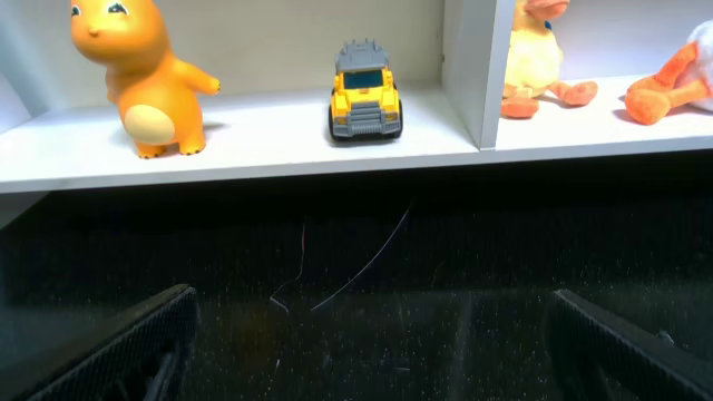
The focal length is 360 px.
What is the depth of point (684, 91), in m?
0.282
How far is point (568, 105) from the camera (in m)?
0.332
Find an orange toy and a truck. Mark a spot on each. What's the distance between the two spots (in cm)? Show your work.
Orange toy: at (119, 32), depth ≈ 25.0 cm
Truck: at (364, 107), depth ≈ 28.4 cm
Gap across the image ≈ 17.9 cm
Depth gap = 28.4 - 25.0 = 3.4 cm
Distance = sqrt(gap across the image^2 + depth gap^2) = sqrt(17.9^2 + 3.4^2) = 18.2 cm
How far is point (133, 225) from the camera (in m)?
0.419
